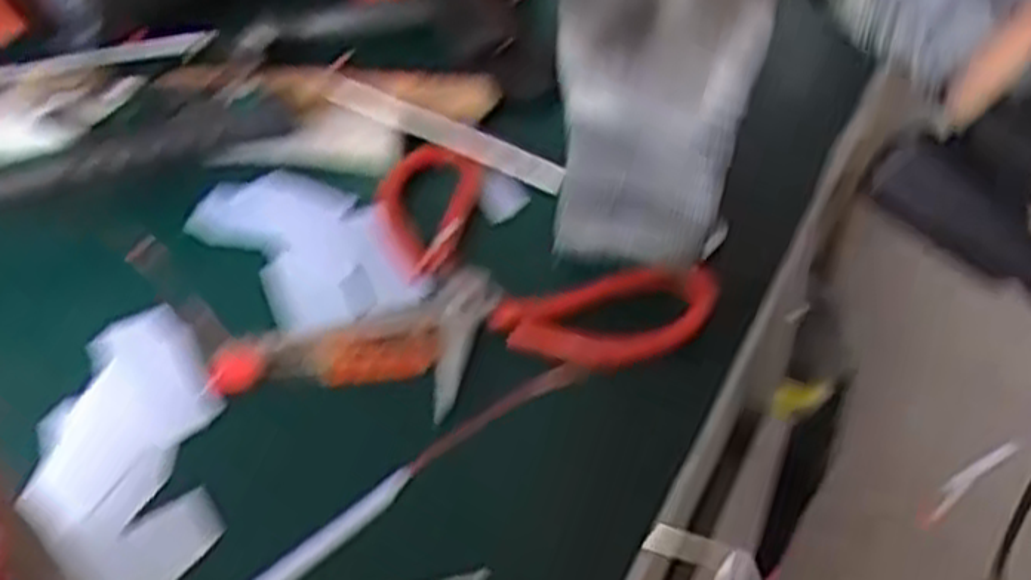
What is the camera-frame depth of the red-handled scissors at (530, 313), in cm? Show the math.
Edges: (375, 193), (689, 340)
Physical size across the line of sight ≈ 15.2 cm
Size in pixels = √((689 − 375)² + (340 − 193)²) = 347 px
Focal length ≈ 1100 px
Depth = focal length × physical size ÷ size in pixels = 1100 × 15.2 ÷ 347 = 48.2 cm
